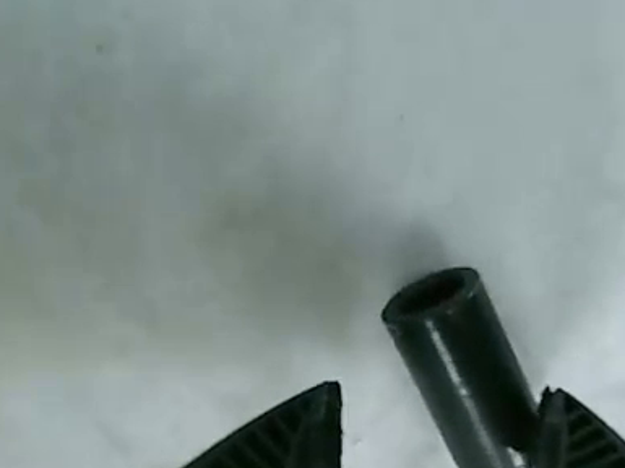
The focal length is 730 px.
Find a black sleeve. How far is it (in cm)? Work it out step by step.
Location: (456, 364)
Endpoints: (424, 399), (514, 354)
Apparent span = √((514 − 424)² + (399 − 354)²) = 101 px
Actual span ≈ 1.6 cm
Distance = focal length × actual span ÷ apparent span = 730 × 1.6 ÷ 101 = 11.6 cm
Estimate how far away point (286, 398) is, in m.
0.128
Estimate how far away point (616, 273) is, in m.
0.129
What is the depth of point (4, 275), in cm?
11.6
